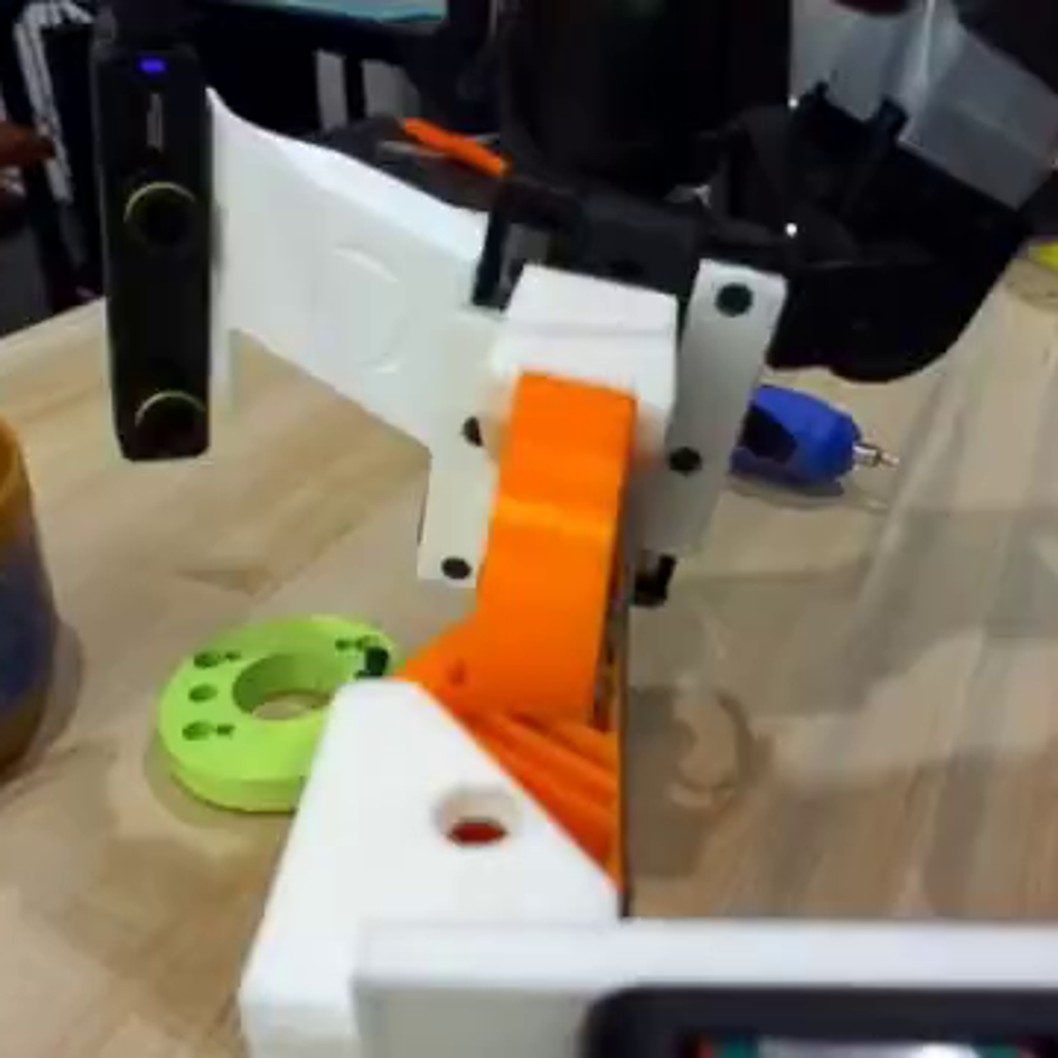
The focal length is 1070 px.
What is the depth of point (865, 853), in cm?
35.7
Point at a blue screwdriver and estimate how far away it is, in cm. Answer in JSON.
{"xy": [794, 436], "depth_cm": 53.1}
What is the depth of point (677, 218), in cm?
22.3
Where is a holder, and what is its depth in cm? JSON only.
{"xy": [216, 727], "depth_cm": 36.3}
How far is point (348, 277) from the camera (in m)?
0.264
